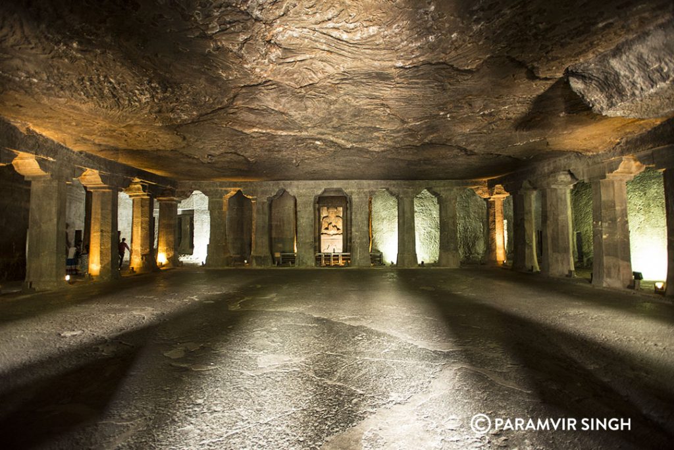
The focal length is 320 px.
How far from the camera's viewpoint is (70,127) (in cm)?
617

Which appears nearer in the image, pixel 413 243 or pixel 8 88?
pixel 8 88

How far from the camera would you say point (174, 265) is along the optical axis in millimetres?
12633

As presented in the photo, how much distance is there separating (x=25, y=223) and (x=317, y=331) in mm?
11905

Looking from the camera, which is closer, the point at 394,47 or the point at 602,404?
the point at 602,404

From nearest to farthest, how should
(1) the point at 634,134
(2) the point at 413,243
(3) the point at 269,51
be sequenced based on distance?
(3) the point at 269,51, (1) the point at 634,134, (2) the point at 413,243

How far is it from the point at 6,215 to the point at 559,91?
47.5 ft

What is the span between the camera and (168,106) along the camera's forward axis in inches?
203

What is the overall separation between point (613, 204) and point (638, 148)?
1.43 m

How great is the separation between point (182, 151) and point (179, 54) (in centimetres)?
474

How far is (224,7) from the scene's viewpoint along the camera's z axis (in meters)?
2.94

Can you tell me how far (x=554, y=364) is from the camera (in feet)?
10.0

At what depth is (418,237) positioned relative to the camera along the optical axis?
1542 centimetres

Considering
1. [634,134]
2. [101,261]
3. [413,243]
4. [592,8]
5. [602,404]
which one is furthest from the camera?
[413,243]

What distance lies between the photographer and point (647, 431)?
2.04 meters

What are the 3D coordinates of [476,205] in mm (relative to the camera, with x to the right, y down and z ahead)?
(6742, -936, 15320)

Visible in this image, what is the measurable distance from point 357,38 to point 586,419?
387cm

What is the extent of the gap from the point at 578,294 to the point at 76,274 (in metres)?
14.5

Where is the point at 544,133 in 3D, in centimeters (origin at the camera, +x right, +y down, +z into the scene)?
(425, -188, 652)

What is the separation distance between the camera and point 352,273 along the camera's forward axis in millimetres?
10633

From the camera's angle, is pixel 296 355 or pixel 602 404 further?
pixel 296 355

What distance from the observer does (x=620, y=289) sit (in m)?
7.11

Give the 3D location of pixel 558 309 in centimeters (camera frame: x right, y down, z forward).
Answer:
(365, 139, 524)
